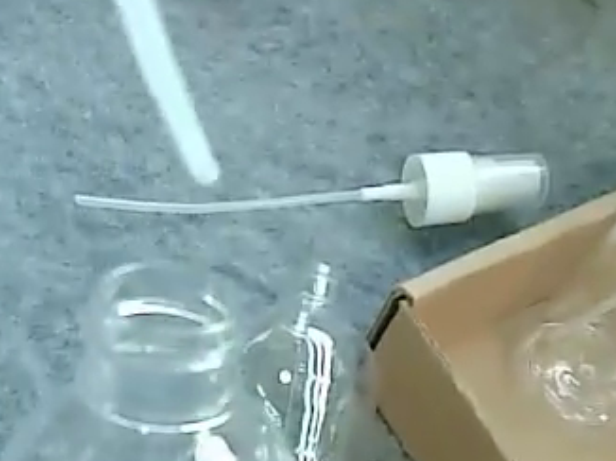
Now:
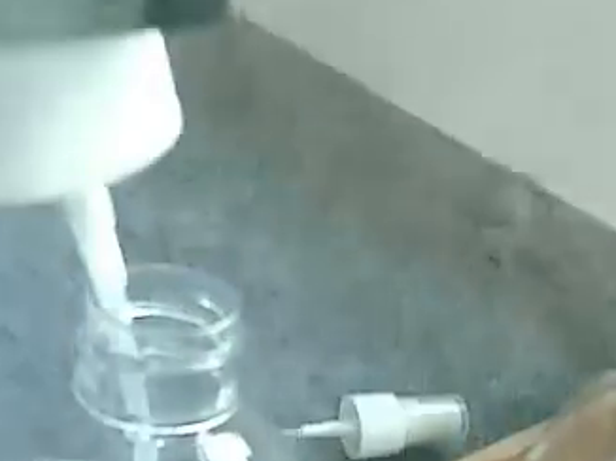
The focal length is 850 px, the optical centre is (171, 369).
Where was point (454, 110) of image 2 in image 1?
out of view
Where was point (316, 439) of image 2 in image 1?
[376, 203]
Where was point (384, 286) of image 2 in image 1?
[461, 28]
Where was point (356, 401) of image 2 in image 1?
[423, 161]
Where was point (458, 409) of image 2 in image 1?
[537, 171]
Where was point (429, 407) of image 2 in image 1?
[505, 168]
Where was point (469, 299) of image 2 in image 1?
[558, 44]
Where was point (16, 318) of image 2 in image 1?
[43, 64]
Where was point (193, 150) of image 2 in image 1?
out of view
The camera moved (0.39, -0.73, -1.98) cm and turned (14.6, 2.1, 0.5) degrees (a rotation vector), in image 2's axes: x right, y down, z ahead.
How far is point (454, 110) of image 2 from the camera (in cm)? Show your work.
In image 1: out of view, so can't triangulate
Depth ≈ 45.7 cm
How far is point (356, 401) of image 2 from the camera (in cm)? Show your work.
In image 1: (423, 161)
Lens distortion: small
Corrected for the turn = (423, 161) rotated by (-14.6, -2.1, -0.5) degrees = (382, 381)
Disparity in x = 382 - 356 = 26 px
Pixels from centre = 382 - 171 = 211 px
Depth = (focal length × move right - pixels from centre × move ahead) / disparity = (850 × 0.39 - 211 × (-1.98)) / 26 = (331.5 - (-417.78)) / 26 = 749.28 / 26 = 28.8 cm
